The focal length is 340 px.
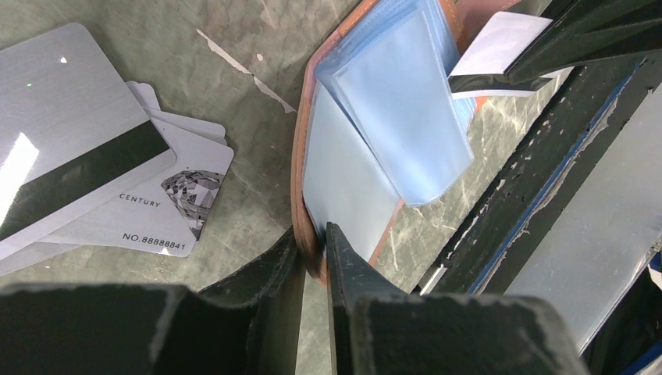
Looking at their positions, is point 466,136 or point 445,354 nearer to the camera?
point 445,354

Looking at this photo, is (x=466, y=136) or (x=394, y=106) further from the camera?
(x=466, y=136)

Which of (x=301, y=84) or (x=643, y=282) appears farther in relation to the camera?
(x=643, y=282)

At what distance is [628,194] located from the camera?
0.41 metres

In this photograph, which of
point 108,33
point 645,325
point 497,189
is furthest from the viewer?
point 645,325

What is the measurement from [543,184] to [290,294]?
0.926ft

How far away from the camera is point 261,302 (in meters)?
0.06

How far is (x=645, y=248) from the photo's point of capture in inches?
21.87

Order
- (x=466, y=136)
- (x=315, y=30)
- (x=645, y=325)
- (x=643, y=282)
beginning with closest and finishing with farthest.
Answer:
1. (x=315, y=30)
2. (x=466, y=136)
3. (x=643, y=282)
4. (x=645, y=325)

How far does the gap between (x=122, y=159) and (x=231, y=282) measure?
7.6 centimetres

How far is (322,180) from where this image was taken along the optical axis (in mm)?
153

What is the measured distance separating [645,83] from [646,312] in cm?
77.0

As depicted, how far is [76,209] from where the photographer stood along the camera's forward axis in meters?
0.12

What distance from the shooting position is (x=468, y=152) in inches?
7.93

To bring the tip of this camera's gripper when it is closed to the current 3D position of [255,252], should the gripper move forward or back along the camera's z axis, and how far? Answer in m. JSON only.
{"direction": "forward", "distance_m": 0.025}

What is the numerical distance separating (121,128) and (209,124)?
0.03 m

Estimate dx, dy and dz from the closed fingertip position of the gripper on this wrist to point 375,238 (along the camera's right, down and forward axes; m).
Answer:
(0.032, 0.011, 0.044)

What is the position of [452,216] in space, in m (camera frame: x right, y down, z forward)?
(0.091, 0.020, 0.250)

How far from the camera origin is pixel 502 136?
0.24 metres

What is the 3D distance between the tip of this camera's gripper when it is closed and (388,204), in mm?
61

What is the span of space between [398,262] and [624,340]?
2.990 feet

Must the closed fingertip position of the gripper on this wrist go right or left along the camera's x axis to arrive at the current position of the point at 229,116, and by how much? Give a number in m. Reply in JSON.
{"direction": "left", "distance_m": 0.037}

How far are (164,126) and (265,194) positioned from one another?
5.6 centimetres

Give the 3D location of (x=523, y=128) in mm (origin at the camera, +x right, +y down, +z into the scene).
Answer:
(146, -46, 252)

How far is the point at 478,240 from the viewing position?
278mm

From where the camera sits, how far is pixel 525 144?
264 millimetres

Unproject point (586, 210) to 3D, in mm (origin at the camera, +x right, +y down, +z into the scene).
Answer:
(279, 23, 362)
